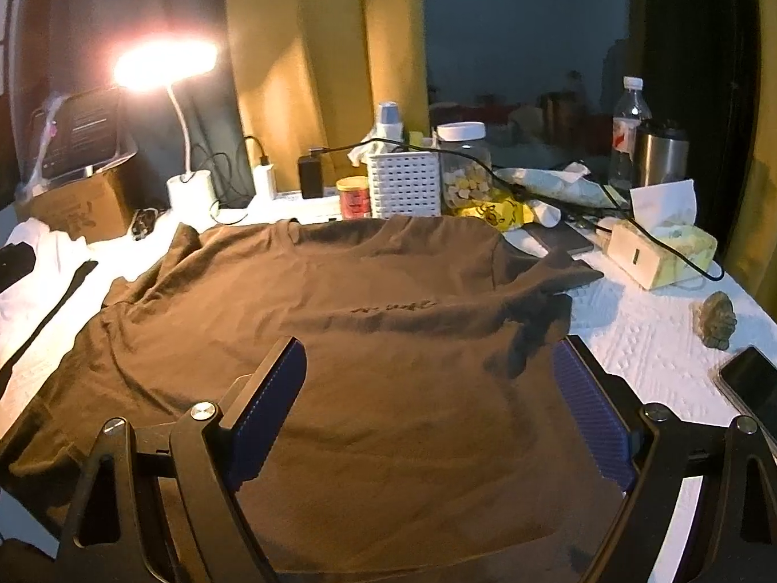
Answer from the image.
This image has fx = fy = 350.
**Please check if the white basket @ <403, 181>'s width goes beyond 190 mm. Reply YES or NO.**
NO

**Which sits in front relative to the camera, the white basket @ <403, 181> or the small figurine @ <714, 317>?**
Pretty sure it's the small figurine.

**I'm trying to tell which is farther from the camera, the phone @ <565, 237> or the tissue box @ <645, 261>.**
The phone, by depth.

